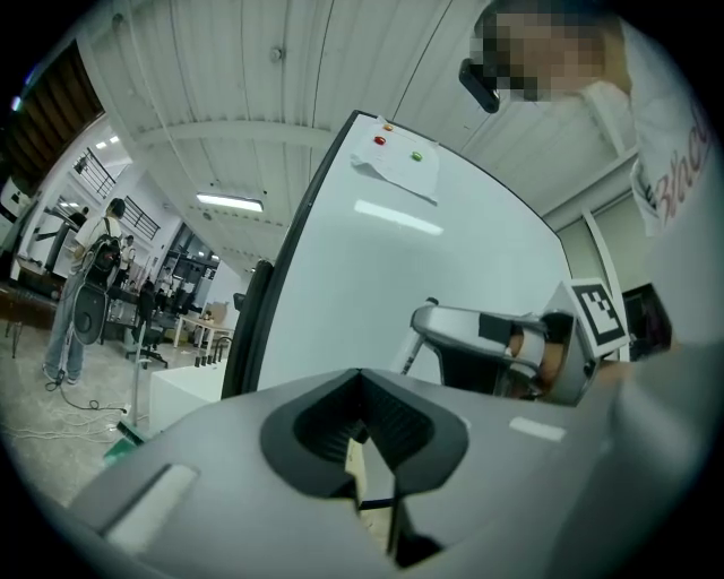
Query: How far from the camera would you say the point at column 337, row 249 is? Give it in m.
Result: 0.235 meters, roughly.
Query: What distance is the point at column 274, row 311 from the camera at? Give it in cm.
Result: It's about 19.2 centimeters away.
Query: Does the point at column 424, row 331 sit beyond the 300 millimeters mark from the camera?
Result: No
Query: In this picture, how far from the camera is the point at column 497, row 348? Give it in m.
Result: 0.101 meters.
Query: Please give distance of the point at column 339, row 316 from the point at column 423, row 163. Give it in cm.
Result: Estimated: 41.4 centimeters.
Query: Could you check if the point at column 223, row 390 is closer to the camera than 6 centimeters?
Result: No
